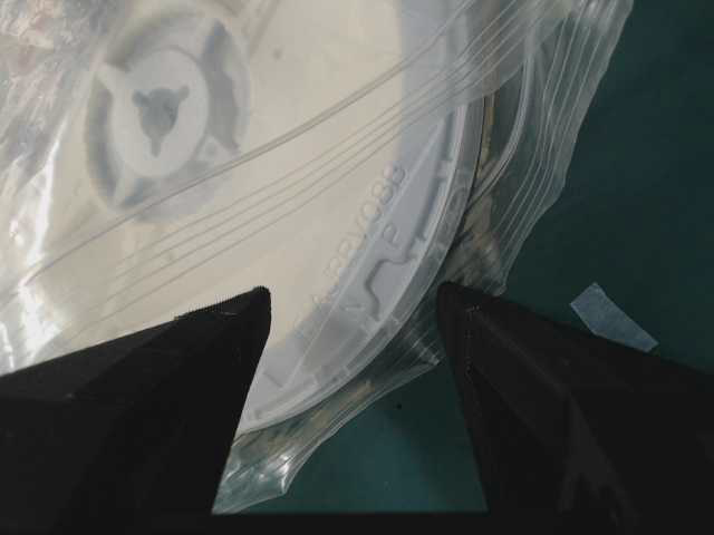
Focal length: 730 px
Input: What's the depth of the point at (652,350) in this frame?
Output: 14.7cm, roughly.
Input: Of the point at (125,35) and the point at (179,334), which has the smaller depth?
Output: It's the point at (179,334).
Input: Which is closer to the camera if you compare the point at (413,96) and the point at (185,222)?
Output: That's the point at (413,96).
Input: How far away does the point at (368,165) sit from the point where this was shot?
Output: It's 17.1cm away.
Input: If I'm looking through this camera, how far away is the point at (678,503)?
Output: 7.5cm from the camera.
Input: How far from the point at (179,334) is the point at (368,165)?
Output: Best guess: 7.2cm.
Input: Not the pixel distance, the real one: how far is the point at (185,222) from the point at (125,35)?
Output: I get 6.0cm.
